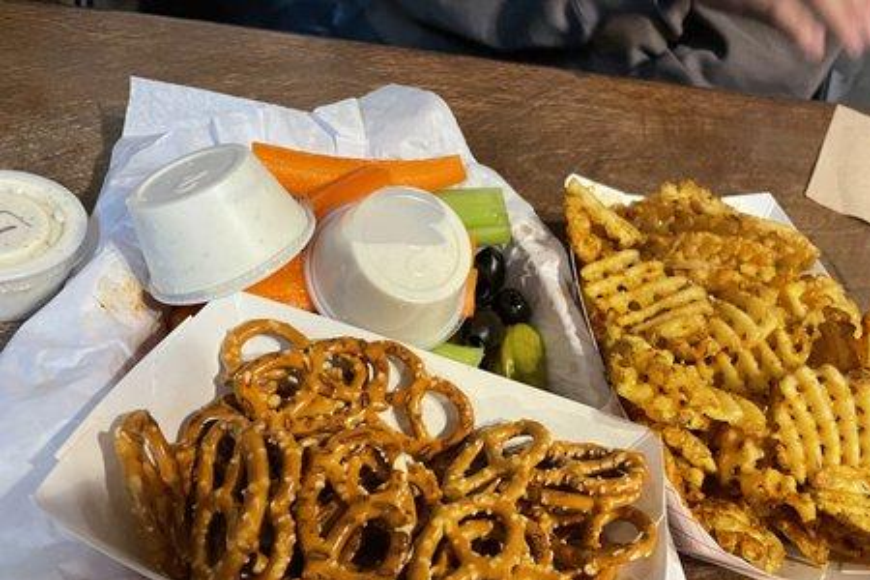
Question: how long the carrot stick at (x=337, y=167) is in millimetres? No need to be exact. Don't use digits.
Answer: eighty-seven millimetres

